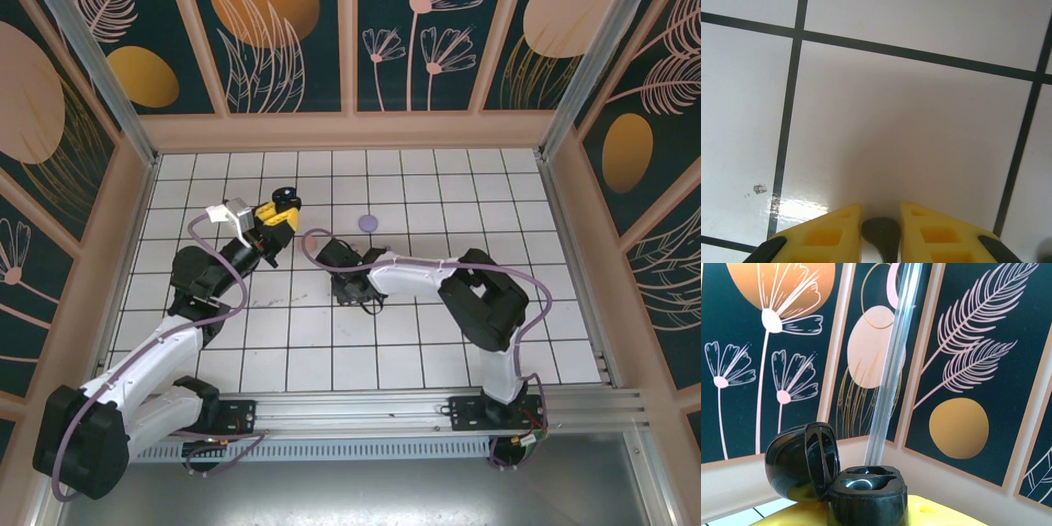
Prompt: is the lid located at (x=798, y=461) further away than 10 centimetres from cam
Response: No

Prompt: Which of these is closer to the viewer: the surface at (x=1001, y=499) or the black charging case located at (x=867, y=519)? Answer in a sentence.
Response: From the camera's viewpoint, the closer of the surface at (x=1001, y=499) and the black charging case located at (x=867, y=519) is the black charging case located at (x=867, y=519).

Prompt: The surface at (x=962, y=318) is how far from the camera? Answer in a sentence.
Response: The estimated depth of the surface at (x=962, y=318) from the camera is 81.1 centimetres.

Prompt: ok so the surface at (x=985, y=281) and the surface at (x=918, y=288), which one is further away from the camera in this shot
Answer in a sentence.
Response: Between the surface at (x=985, y=281) and the surface at (x=918, y=288), the greater distance from the camera belongs to the surface at (x=918, y=288).

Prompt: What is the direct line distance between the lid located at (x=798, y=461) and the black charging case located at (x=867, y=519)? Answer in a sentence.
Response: Taking depth into account, the lid located at (x=798, y=461) and the black charging case located at (x=867, y=519) are 2.4 centimetres apart.

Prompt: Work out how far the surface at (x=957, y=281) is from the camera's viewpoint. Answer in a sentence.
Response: The range from the camera to the surface at (x=957, y=281) is 82.0 centimetres.

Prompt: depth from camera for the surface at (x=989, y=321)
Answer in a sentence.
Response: Looking through the camera, the surface at (x=989, y=321) is about 76.8 centimetres away.

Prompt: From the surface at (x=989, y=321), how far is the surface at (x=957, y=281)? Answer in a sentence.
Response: The straight-line distance between the surface at (x=989, y=321) and the surface at (x=957, y=281) is 15.4 centimetres.

